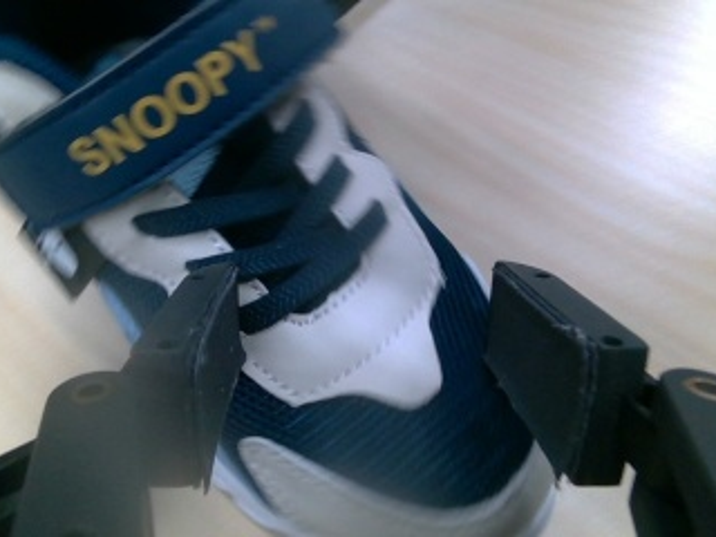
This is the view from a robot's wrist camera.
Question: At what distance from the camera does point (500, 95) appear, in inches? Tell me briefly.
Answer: Point (500, 95) sits 8 inches from the camera.

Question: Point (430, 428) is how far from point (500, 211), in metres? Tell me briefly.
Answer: In the real scene, point (500, 211) and point (430, 428) are separated by 0.11 metres, point to point.

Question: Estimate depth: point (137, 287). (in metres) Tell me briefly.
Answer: The distance from the camera to point (137, 287) is 0.11 metres.

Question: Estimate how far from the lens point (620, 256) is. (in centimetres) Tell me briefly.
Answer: The distance between the lens and point (620, 256) is 18 centimetres.

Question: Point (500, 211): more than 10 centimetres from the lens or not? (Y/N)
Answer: Y

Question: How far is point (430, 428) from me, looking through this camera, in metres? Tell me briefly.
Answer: The distance between the lens and point (430, 428) is 0.10 metres.

